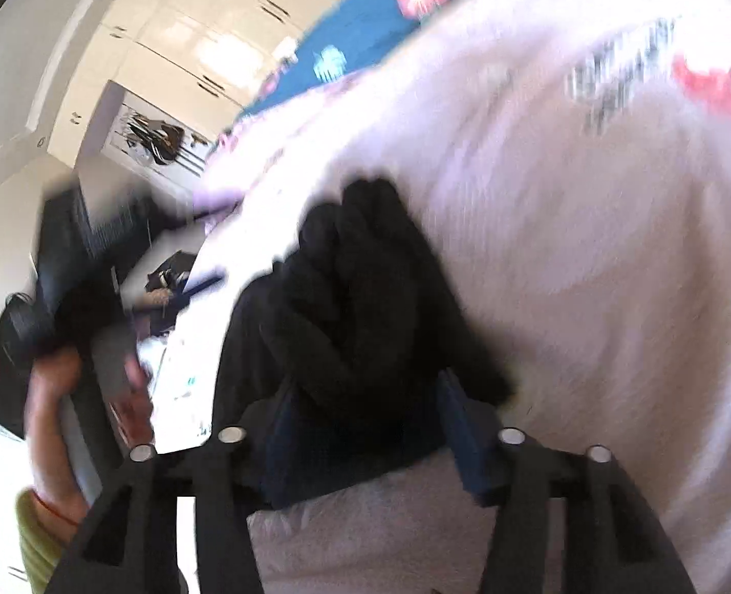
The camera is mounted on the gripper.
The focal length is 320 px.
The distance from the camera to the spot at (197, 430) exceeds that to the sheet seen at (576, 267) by 26.6 cm.
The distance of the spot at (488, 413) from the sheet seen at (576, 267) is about 8.4 cm.
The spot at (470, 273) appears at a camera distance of 17.2 cm.
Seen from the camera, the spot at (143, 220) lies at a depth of 12.6 cm.
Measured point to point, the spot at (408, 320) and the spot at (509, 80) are 25.6 cm apart.
